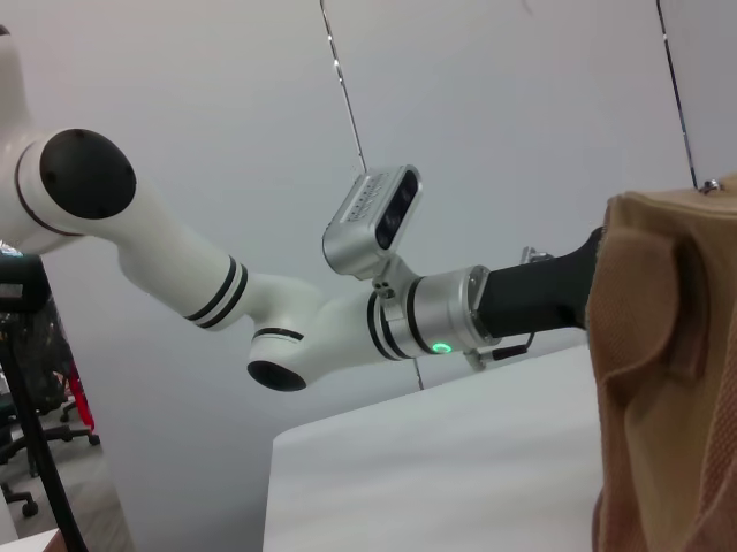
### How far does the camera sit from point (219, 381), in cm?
84.8 cm

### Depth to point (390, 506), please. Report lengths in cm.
56.6 cm

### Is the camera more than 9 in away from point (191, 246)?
Yes

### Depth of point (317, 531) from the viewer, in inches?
21.8 in

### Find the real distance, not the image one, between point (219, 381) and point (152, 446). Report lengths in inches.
4.4 in

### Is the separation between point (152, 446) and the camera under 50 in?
Yes

